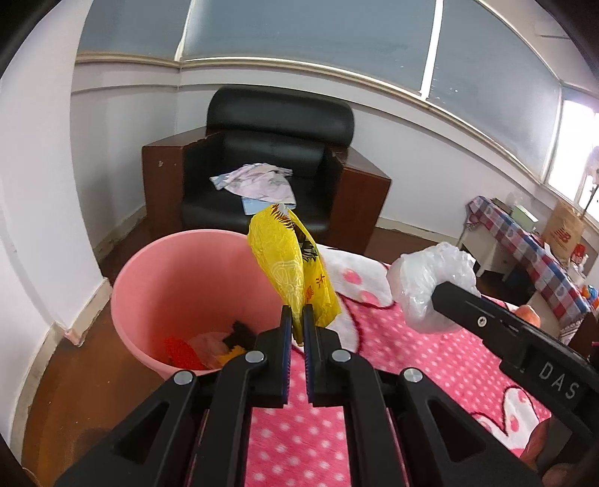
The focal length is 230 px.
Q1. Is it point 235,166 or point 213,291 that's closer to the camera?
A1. point 213,291

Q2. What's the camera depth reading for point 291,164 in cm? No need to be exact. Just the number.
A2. 113

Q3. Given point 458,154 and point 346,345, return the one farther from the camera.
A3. point 458,154

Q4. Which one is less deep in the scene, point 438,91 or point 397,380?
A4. point 397,380

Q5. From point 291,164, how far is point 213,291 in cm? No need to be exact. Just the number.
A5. 93

